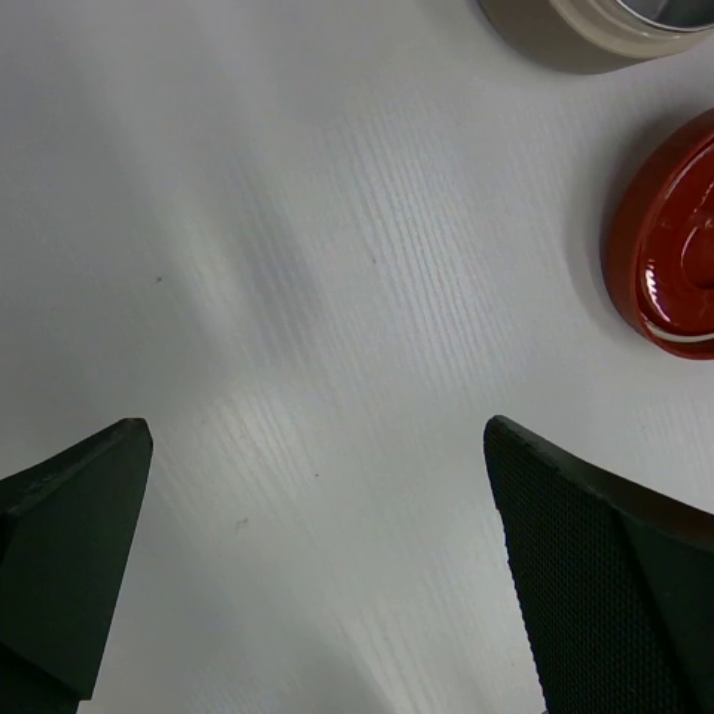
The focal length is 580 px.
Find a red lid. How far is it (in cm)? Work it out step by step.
Location: (692, 244)
Opposite edges: (690, 122), (690, 357)
Size in the image = 357 − 122 = 235 px
True size ≈ 10.8 cm
Depth = focal length × true size / size in the image = 580 × 10.8 / 235 = 26.7 cm
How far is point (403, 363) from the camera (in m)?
0.253
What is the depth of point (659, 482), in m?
0.310
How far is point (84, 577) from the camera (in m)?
0.109
